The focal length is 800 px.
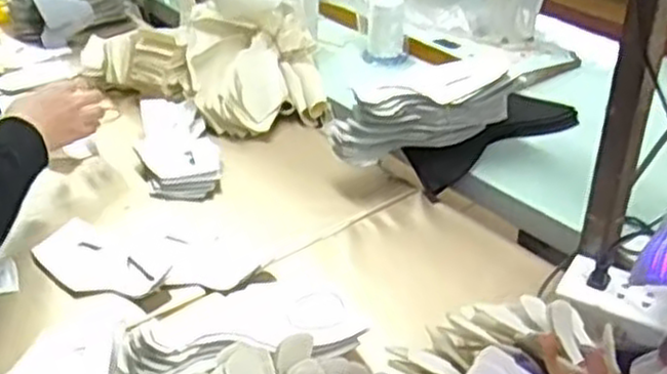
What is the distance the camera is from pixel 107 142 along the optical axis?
3.532ft

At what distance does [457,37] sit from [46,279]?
2.343 ft

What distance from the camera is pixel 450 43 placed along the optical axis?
1.227 meters

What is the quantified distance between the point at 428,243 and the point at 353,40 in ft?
1.670

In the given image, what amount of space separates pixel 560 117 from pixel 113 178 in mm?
591

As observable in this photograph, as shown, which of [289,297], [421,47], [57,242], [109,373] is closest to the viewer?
[109,373]

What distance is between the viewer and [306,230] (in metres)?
0.901

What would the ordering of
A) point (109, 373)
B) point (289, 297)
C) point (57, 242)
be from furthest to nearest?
point (57, 242)
point (289, 297)
point (109, 373)

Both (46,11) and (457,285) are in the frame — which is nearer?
(457,285)

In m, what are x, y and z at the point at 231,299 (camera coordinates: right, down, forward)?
(-0.099, 0.110, 0.779)

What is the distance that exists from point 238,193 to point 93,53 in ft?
1.283

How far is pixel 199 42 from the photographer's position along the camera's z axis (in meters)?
1.137

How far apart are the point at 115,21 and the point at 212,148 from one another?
52.7cm

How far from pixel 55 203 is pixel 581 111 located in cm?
69.1

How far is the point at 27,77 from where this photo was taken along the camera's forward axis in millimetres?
1239

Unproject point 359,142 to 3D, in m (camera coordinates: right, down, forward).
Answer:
(0.032, -0.053, 0.948)

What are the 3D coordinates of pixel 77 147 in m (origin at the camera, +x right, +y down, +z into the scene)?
(-0.325, -0.051, 1.034)

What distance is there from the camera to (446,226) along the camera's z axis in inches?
35.33

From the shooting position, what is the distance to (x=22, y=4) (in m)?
1.322

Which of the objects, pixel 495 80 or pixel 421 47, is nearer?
pixel 495 80

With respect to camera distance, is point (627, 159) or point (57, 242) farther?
point (57, 242)

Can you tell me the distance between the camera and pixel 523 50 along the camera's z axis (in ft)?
4.192

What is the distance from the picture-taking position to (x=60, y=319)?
0.782m
